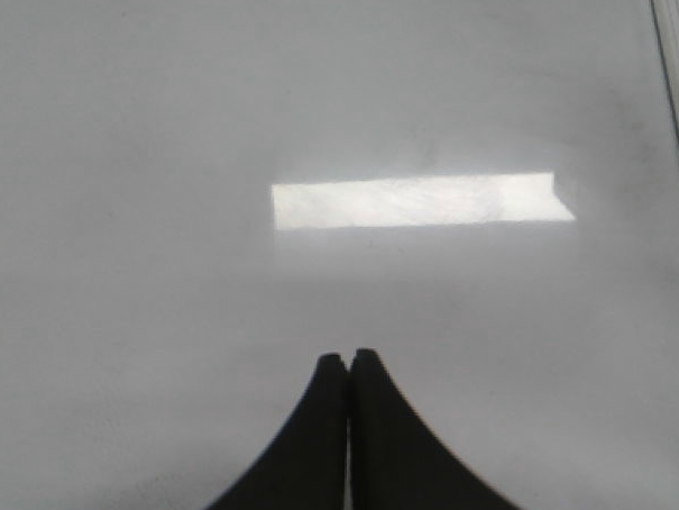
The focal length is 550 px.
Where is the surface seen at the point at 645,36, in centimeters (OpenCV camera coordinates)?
(10.6, -7.6, 18.9)

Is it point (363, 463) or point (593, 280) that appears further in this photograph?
point (593, 280)

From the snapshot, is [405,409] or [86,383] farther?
[86,383]

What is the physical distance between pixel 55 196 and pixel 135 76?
0.171 feet

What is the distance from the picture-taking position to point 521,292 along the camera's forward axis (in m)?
0.169

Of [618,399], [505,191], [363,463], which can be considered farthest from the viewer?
[505,191]

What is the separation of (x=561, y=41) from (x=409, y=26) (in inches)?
2.12

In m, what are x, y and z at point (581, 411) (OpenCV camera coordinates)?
(0.069, 0.045, 0.158)

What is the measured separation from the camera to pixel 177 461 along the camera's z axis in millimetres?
164

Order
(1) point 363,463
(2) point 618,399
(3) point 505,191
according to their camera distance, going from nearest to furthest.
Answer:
(1) point 363,463 → (2) point 618,399 → (3) point 505,191

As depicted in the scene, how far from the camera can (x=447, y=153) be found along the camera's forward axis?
185mm

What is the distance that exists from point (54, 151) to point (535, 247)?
169 mm

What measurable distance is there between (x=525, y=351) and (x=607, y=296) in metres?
0.030

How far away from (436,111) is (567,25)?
5.7 cm

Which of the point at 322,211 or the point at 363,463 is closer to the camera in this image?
the point at 363,463

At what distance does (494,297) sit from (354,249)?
4.6 cm

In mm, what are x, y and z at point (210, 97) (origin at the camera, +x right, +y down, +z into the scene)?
(-47, -57, 199)

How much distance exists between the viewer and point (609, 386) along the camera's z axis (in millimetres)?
159

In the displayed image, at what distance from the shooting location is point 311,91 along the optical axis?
0.196 m

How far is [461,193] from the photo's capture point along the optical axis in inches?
7.09

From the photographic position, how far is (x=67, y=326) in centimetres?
17.9

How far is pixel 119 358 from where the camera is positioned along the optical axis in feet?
0.573

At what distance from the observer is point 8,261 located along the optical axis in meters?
0.188
